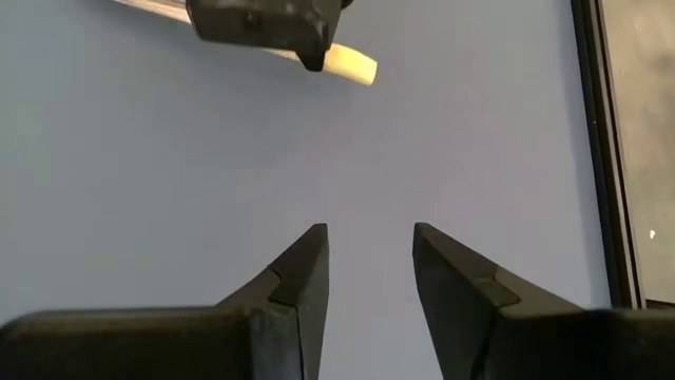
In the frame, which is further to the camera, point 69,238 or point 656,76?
point 656,76

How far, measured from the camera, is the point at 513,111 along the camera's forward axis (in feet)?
1.09

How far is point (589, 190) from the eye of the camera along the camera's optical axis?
0.35 m

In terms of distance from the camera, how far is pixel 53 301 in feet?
0.66

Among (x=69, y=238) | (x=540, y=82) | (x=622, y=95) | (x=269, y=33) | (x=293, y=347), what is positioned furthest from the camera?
(x=622, y=95)

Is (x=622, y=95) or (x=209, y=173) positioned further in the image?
(x=622, y=95)

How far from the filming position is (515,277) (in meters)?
0.07

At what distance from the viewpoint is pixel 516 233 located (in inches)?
12.29

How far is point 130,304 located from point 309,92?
7.57 inches

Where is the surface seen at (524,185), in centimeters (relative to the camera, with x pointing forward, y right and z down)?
(32.4, 17.8, -0.5)

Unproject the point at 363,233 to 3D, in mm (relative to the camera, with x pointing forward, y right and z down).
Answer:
(267, 20, 33)

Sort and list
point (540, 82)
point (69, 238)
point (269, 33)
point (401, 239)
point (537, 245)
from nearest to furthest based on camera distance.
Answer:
1. point (269, 33)
2. point (69, 238)
3. point (401, 239)
4. point (537, 245)
5. point (540, 82)

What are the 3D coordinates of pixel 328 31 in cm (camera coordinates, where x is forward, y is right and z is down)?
(13.4, -0.3, -6.3)

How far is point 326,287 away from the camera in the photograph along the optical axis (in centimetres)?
9.6

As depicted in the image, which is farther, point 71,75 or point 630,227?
point 630,227

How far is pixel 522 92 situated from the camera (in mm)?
340

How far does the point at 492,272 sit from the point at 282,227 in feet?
0.62

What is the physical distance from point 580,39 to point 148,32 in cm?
42.3

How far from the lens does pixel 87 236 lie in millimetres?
211

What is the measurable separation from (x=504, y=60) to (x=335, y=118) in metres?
0.19

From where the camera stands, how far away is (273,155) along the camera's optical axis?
25.5 cm

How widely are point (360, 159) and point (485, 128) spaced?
132mm

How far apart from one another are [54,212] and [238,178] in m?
0.11
